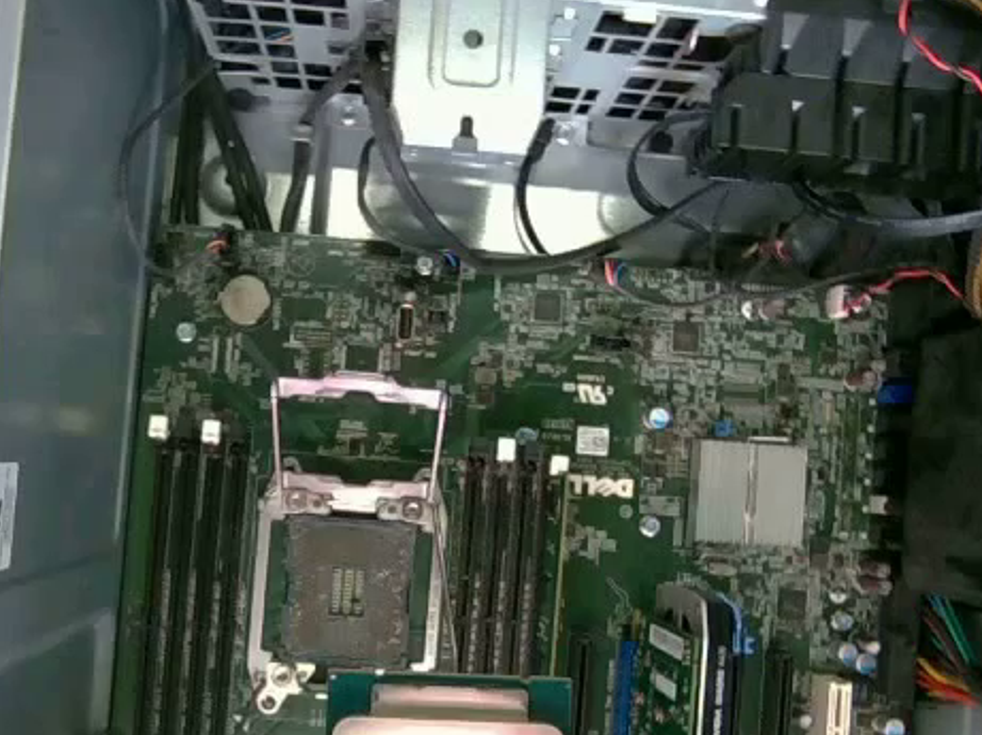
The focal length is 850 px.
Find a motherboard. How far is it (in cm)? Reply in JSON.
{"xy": [412, 463], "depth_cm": 34.4}
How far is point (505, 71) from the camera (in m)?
0.27
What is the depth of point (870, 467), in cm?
34.7
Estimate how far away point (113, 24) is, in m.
0.29
